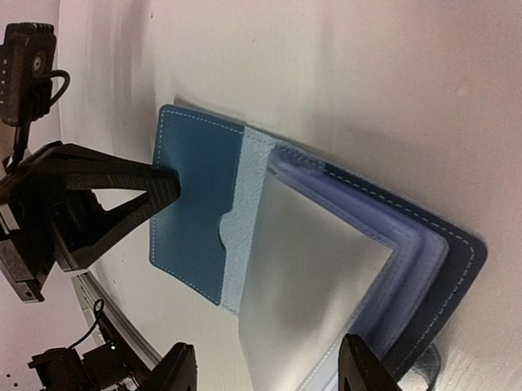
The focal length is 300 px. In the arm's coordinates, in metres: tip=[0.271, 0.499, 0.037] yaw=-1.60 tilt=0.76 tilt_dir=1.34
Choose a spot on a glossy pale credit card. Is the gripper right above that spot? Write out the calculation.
Glossy pale credit card: at (311, 283)
Going straight down, the gripper lands at: (303, 321)
Error right in the image ≈ 0.001 m
Error up in the image ≈ 0.019 m
Image right, in the arm's axes = (cos(yaw), sin(yaw)) = (cos(-1.60), sin(-1.60)) = (-0.029, -1.000)
Image up, in the arm's axes = (-sin(yaw), cos(yaw)) = (1.000, -0.029)
Move = error right · image right + error up · image up = 0.001 · (-0.029, -1.000) + 0.019 · (1.000, -0.029) = (0.019, -0.002) m
Goal = tip + move = (0.271, 0.499) + (0.019, -0.002) = (0.290, 0.497) m
Length of the move = √(0.019² + (-0.002)²) = 0.019 m
Lined up (within 0.02 m)? 0.019 < 0.02, so yes
